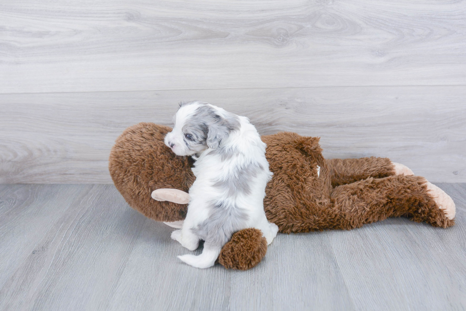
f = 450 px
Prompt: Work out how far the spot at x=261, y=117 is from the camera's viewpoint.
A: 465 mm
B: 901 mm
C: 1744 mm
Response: B

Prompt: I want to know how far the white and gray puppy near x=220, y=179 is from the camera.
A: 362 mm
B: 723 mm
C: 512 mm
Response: B

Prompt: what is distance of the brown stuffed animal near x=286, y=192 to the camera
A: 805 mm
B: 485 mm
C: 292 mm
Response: A

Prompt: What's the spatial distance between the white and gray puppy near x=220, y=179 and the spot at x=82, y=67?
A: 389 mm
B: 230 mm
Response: A

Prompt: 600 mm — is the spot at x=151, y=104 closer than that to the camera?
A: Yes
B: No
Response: B

